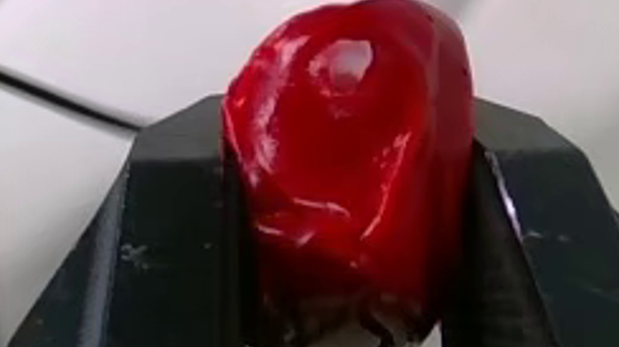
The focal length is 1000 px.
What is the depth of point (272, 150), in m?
0.075
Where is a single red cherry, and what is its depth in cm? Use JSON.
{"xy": [343, 163], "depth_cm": 7.3}
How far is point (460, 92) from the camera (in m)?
0.078
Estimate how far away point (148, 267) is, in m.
0.065
